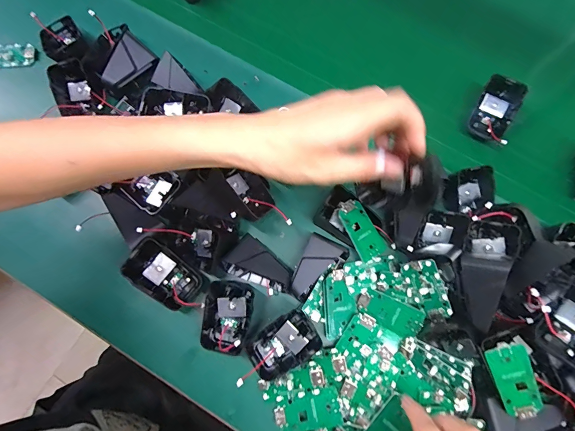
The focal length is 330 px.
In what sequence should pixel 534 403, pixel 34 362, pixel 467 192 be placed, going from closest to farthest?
pixel 534 403, pixel 467 192, pixel 34 362

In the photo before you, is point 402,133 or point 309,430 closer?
point 402,133

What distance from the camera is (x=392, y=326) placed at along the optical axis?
0.323 m

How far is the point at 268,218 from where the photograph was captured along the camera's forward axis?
1.172 ft

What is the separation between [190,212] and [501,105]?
376 mm

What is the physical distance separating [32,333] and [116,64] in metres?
1.042

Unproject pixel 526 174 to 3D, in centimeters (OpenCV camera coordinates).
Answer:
(60.9, -10.4, 80.9)

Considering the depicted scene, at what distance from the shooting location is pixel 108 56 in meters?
0.362

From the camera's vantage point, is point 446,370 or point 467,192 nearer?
point 446,370

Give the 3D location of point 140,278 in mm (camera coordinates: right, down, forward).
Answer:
(-144, 62, 329)

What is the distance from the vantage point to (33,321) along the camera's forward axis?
1.051 meters

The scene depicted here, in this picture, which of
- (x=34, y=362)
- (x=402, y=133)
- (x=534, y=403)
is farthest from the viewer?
(x=34, y=362)

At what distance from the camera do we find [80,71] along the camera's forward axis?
14.50 inches

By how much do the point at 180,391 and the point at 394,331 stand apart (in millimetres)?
222

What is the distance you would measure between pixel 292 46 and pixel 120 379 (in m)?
1.479

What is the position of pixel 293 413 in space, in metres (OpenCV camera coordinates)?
(0.006, 0.187, 0.308)

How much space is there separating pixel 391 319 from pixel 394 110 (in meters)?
0.206

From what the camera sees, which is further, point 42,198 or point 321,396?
point 321,396

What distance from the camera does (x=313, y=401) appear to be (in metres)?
0.307

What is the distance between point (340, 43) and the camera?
1390 millimetres

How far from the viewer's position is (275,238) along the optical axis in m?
0.355

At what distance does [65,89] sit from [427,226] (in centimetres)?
42.7

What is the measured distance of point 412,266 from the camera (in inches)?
11.89
